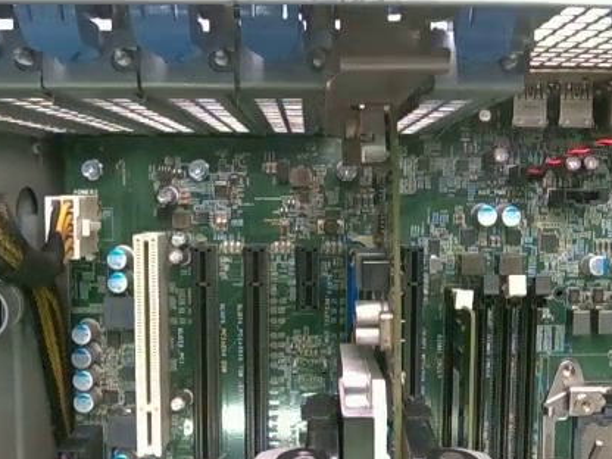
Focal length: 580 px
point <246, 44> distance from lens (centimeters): 11
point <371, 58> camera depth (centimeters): 11
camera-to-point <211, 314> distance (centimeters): 23
